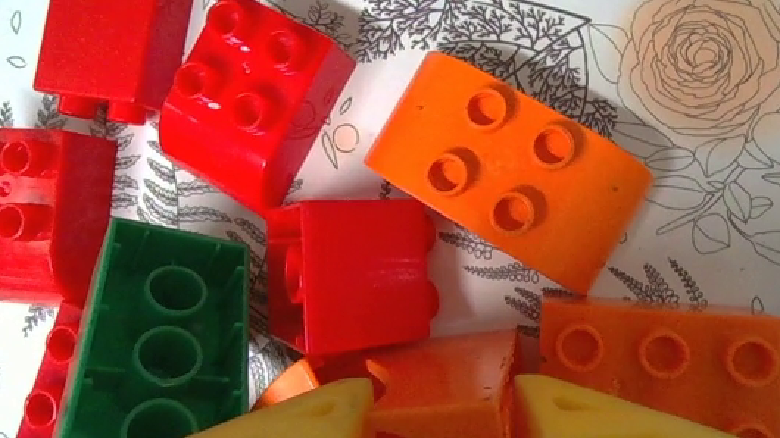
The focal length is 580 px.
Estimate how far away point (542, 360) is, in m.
0.122
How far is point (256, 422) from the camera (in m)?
0.074
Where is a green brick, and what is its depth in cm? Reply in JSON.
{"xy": [159, 362], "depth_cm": 12.0}
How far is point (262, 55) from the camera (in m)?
0.136
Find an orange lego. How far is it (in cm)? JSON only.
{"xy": [545, 188], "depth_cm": 12.2}
